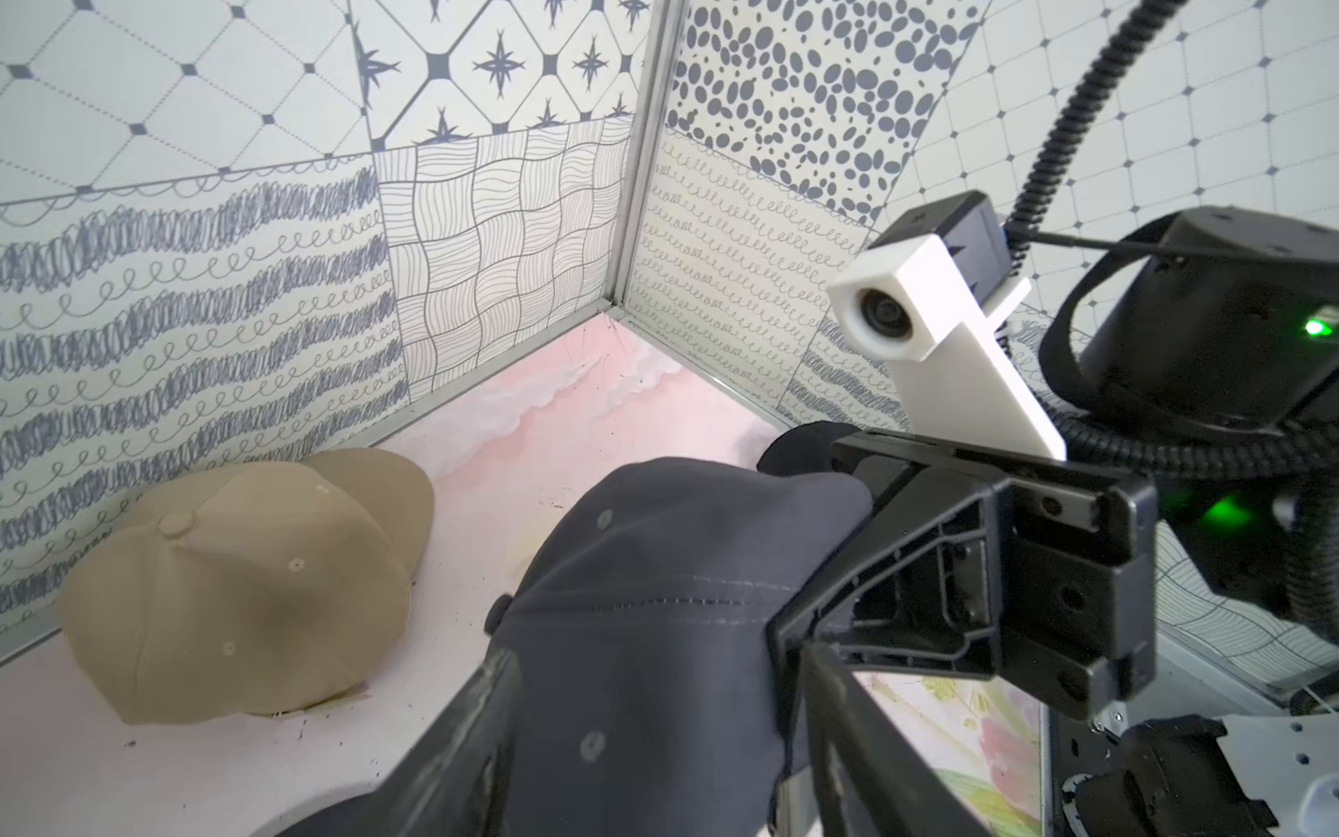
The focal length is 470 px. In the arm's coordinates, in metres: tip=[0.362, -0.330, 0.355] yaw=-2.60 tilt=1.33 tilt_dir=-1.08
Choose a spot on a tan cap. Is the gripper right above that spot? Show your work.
Tan cap: pixel (239, 602)
Spot straight below the gripper: (623, 748)
Error right in the image ≈ -0.223 m
Error up in the image ≈ 0.108 m
Image right, in the arm's axes = (cos(yaw), sin(yaw)) = (cos(-2.60), sin(-2.60)) = (-0.857, -0.516)
Image up, in the arm's axes = (-sin(yaw), cos(yaw)) = (0.516, -0.857)
Move = error right * image right + error up * image up = -0.223 * (-0.857, -0.516) + 0.108 * (0.516, -0.857) = (0.247, 0.023) m
Target = tip + move = (0.362, -0.330) + (0.247, 0.023) = (0.609, -0.307) m
Distance to move = sqrt(0.247^2 + 0.023^2) = 0.248 m
Lined up (within 0.02 m)? 0.248 >= 0.02, so no
